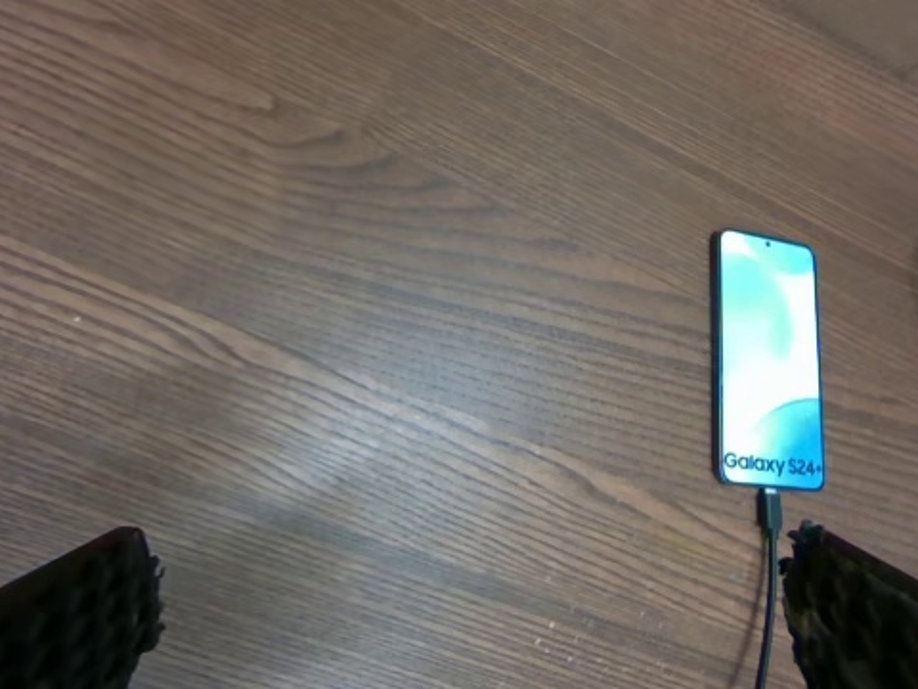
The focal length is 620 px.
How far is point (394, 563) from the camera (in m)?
0.301
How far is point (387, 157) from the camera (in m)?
0.340
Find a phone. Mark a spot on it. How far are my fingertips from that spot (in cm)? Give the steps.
Where the fingertips would meet: pixel (448, 566), depth: about 9.5 cm
Phone: pixel (769, 456), depth: about 36.6 cm
Ahead = object depth - fingertip depth = 36.6 - 9.5 = 27.1 cm
Right of the fingertips: about 18.8 cm
Down from the fingertips: about 3.2 cm
Straight-line distance = sqrt(ahead^2 + right^2 + down^2) = sqrt(27.1^2 + 18.8^2 + 3.2^2) = 33.1 cm
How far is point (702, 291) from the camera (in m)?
0.385
